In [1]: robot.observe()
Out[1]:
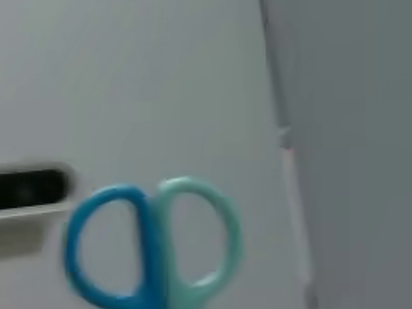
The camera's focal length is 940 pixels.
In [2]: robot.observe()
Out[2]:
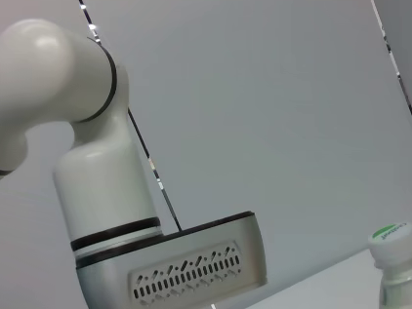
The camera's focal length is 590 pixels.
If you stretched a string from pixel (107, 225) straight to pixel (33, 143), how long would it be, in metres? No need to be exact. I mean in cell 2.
Around 0.48 m
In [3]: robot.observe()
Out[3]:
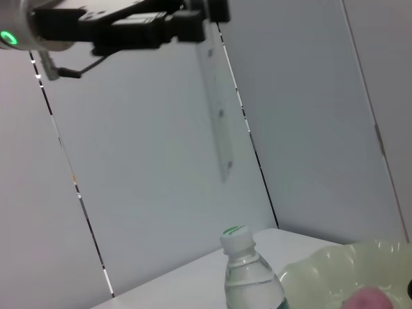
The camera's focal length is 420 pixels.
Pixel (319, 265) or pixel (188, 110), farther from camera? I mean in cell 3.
Pixel (188, 110)
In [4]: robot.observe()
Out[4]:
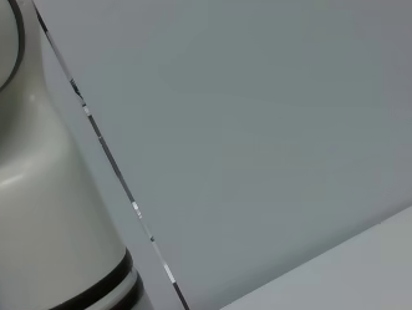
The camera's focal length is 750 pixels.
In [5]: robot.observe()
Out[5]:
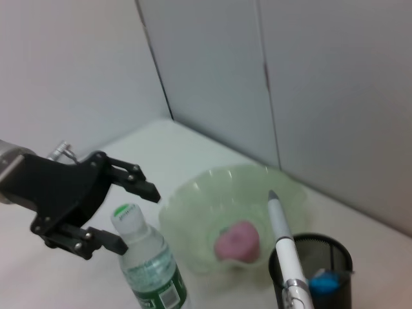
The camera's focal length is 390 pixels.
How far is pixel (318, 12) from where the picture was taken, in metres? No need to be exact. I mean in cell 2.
Around 0.89 m
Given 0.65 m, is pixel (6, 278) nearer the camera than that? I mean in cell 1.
No
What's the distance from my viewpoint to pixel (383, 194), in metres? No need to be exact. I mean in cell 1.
Around 0.83 m
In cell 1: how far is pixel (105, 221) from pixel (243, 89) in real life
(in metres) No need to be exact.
Around 0.21 m
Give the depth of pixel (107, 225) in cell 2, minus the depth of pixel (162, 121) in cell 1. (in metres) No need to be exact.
-0.57 m
